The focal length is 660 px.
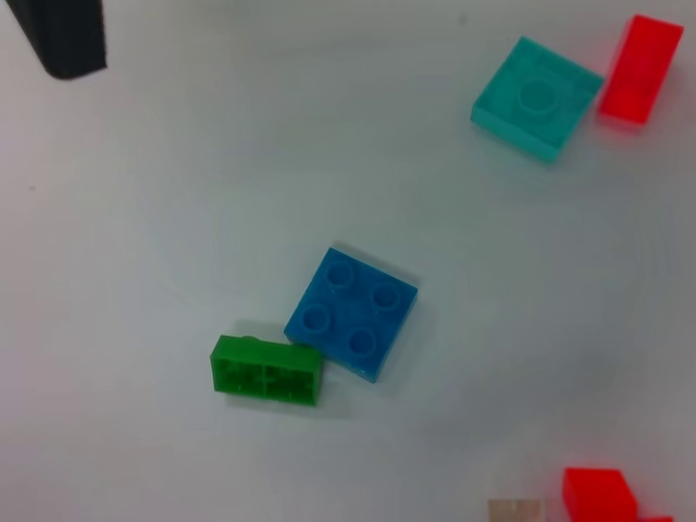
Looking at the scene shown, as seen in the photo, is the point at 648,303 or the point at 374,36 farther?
the point at 374,36

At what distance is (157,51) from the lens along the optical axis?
9.46 inches

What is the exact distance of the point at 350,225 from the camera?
216 mm

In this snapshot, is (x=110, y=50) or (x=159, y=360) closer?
(x=159, y=360)

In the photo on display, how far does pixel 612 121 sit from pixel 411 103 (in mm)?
67

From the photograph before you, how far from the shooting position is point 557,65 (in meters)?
0.216

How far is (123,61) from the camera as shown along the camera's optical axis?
24.0 centimetres

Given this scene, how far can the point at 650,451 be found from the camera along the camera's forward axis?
19.0cm

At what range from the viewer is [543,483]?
189 mm

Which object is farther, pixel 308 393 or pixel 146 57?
pixel 146 57

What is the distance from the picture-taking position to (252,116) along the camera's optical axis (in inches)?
9.06

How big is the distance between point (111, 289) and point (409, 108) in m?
0.116

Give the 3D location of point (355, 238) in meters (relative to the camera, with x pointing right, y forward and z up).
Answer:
(0.000, 0.214, 0.009)

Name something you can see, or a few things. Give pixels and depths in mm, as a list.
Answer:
- green block (266, 371): 192 mm
- blue block (353, 313): 196 mm

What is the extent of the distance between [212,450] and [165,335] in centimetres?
3.9

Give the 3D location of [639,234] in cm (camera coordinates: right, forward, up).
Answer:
(9.0, 21.0, 1.0)

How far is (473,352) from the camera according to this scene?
0.201 m

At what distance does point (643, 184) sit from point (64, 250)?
0.190 m
